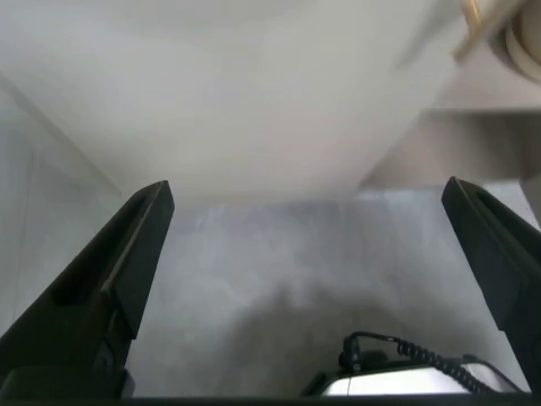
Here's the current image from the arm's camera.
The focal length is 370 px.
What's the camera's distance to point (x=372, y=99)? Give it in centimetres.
36.0cm

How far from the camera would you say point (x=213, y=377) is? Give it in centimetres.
68.0cm

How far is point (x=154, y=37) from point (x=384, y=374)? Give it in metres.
0.482m

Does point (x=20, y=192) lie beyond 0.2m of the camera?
yes

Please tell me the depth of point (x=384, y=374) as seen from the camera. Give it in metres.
0.490m

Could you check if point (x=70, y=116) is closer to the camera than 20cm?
no

